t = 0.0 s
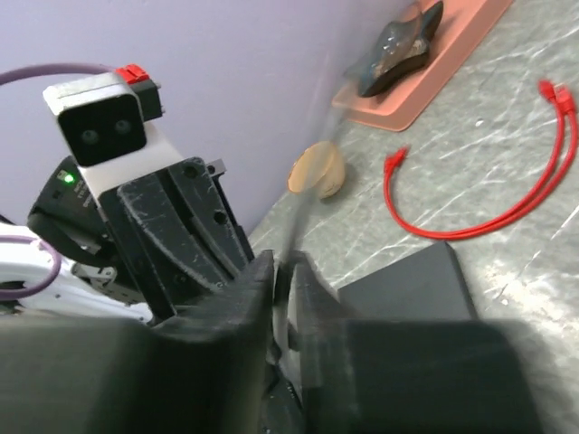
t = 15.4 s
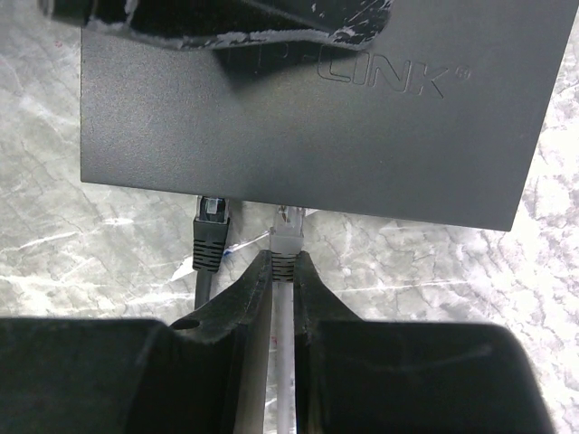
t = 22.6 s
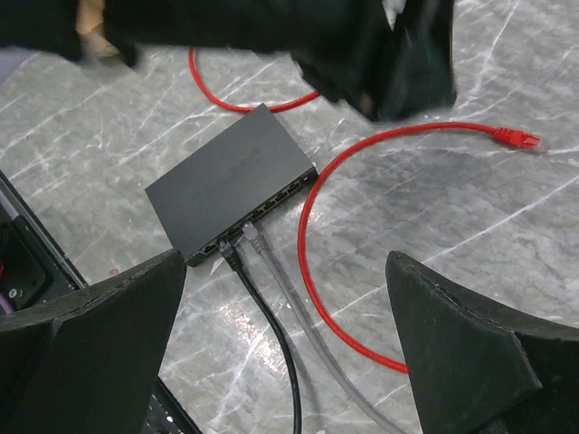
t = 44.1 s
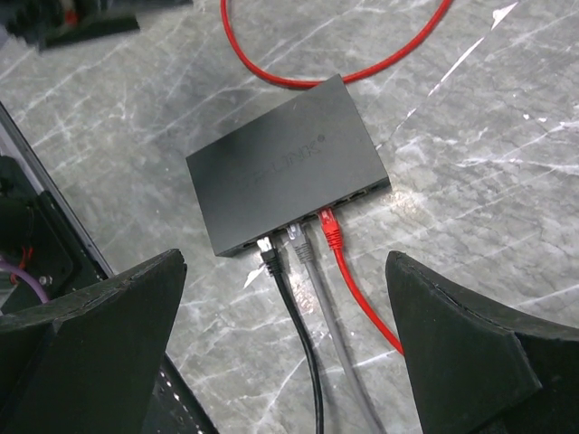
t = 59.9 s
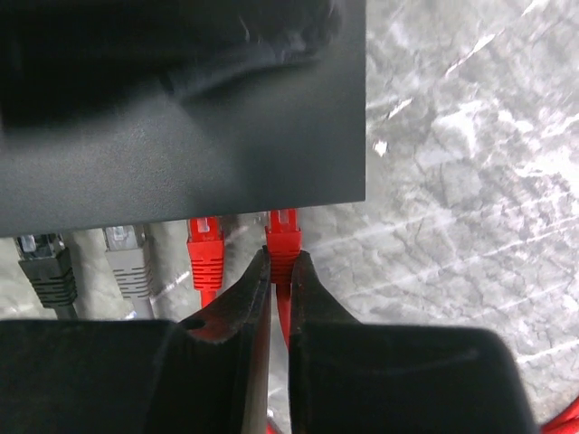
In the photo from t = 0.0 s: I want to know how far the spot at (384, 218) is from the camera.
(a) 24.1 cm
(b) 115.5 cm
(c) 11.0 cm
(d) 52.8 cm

d

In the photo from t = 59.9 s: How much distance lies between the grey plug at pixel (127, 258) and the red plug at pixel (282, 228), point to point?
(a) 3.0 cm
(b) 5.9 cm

b

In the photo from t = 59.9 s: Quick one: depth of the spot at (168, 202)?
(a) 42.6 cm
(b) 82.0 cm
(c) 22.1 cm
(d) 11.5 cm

d

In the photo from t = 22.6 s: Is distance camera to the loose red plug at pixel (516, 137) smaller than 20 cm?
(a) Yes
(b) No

b

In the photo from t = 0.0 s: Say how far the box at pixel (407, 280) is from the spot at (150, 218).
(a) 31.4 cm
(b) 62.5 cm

a

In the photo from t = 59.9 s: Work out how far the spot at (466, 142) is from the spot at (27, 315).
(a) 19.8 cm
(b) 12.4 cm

a

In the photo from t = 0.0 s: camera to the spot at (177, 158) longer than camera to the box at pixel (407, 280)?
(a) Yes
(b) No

b

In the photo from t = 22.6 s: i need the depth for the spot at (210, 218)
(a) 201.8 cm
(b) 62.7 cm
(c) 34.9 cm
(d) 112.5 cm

c

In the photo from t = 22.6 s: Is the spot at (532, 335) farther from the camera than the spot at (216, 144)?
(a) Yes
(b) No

b

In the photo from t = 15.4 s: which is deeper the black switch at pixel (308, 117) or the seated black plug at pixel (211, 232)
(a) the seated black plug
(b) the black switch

a

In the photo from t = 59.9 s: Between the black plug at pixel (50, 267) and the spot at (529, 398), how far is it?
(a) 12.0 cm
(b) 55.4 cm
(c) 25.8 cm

c

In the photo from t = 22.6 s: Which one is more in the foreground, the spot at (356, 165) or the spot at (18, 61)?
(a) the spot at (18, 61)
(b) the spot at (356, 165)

b

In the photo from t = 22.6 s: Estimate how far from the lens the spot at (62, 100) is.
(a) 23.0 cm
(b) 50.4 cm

b

